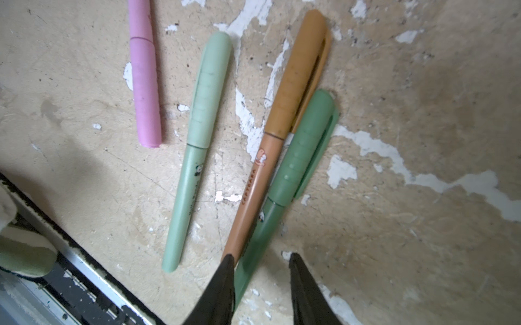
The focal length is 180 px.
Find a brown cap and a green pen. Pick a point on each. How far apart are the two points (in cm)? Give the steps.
Brown cap: at (310, 51), depth ≈ 8.7 cm
Green pen: at (205, 100), depth ≈ 9.9 cm
Offset across the image ≈ 5.7 cm
Depth offset = 9.9 - 8.7 = 1.2 cm
Distance = √(offset across the image² + depth offset²) = √(5.7² + 1.2²) = 5.8 cm
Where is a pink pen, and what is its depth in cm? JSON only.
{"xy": [140, 20], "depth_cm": 10.3}
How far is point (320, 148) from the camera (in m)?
0.097
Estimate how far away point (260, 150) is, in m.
0.097
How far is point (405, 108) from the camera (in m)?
0.092
